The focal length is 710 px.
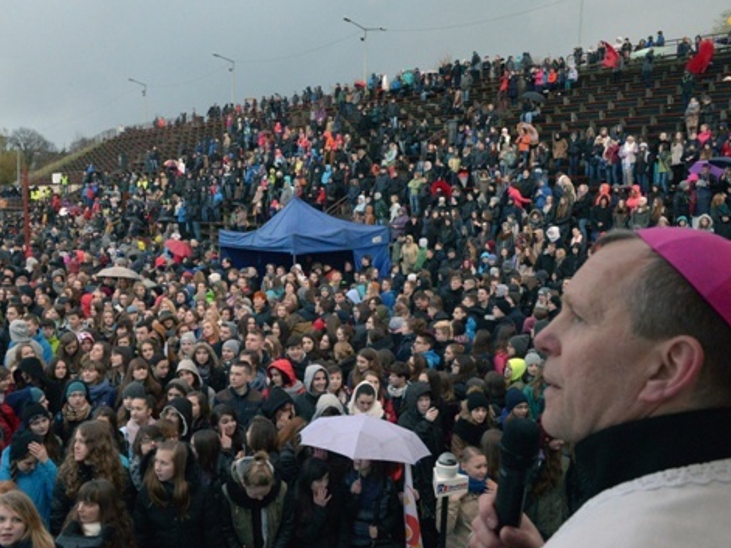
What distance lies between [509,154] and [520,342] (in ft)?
36.1

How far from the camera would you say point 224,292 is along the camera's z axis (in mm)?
13166

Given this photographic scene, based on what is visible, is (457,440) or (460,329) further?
(460,329)

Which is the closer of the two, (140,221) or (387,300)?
(387,300)

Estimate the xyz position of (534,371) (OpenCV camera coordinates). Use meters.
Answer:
(1.59, 0.92, 6.81)

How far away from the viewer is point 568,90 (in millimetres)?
23164

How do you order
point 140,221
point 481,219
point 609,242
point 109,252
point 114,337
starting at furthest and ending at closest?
point 140,221, point 109,252, point 481,219, point 114,337, point 609,242

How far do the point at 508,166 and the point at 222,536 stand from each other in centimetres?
1493

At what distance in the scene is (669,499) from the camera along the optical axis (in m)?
0.96

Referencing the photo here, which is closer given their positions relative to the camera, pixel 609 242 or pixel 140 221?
pixel 609 242

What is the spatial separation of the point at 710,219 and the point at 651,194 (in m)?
2.20

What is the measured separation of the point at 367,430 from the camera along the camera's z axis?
474 cm

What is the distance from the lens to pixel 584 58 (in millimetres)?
25088

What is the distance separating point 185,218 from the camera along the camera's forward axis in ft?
77.9

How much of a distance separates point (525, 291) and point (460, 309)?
181 cm

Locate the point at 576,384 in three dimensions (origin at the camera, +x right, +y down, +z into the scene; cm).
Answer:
(33, 17, 114)

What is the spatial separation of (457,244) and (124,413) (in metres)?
11.2

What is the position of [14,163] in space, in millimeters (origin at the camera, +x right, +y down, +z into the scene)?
(-34455, -10823, 68397)

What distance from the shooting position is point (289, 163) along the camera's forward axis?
23940 mm

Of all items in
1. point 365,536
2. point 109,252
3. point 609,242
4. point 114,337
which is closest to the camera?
point 609,242

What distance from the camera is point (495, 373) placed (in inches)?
261

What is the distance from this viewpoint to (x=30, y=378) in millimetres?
6551

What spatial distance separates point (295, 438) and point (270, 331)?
3.86 metres
